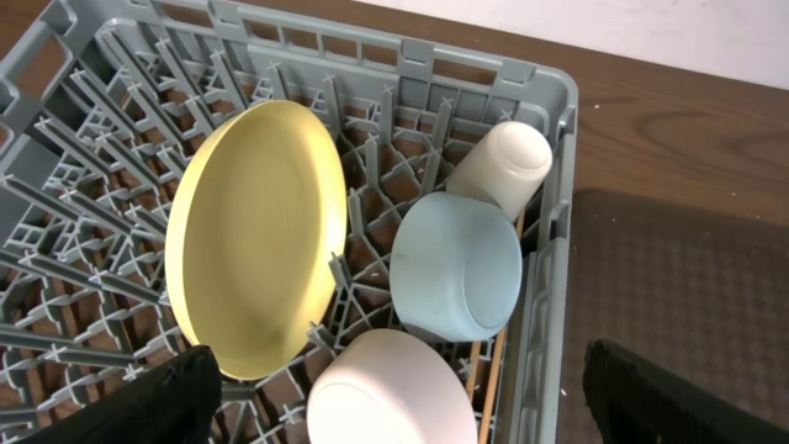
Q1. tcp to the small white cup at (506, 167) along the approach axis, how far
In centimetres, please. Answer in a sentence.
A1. Moving straight along its axis, the tool tip reaches the level of the small white cup at (506, 167) after 23.3 cm.

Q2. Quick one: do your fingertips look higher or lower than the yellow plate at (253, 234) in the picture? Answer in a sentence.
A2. The fingertips are lower in the picture.

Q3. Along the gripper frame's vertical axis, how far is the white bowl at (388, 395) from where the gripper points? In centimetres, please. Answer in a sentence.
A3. The up/down offset of the white bowl at (388, 395) from the tool axis, in the gripper frame, is 12.0 cm down.

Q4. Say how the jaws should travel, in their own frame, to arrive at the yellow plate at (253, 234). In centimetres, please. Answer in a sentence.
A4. The hand-frame displacement from the fingertips to the yellow plate at (253, 234) is 9.9 cm to the left, 5.7 cm down and 17.3 cm forward.

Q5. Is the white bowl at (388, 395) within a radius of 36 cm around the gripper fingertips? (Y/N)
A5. Y.

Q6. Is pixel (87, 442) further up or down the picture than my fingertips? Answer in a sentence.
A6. In the picture, pixel (87, 442) appears further down.

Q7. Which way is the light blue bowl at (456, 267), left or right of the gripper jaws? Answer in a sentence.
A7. The side of the gripper that the light blue bowl at (456, 267) is on is the right.

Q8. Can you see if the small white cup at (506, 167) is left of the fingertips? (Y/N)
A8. N.

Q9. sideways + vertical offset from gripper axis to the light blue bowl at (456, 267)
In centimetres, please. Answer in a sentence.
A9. The sideways and vertical offset from the gripper's axis to the light blue bowl at (456, 267) is 3.9 cm to the right and 6.8 cm down.

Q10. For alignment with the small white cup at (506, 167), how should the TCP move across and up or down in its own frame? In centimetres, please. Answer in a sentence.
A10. Aligning the claw with the small white cup at (506, 167) in the tool frame takes 8.6 cm to the right and 2.8 cm down.

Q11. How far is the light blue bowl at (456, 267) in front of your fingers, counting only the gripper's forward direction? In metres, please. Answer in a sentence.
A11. The along-axis distance from the fingertips to the light blue bowl at (456, 267) works out to 0.150 m.

